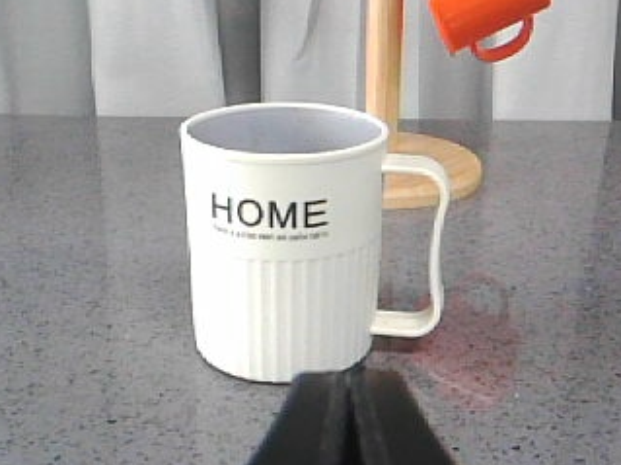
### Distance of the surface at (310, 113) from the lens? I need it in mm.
412 mm.

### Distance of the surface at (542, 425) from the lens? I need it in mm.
354 mm.

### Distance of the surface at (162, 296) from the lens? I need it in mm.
456 mm.

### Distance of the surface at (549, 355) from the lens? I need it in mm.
402 mm.

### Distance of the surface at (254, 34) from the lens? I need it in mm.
773 mm.

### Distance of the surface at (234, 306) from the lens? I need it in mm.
372 mm.

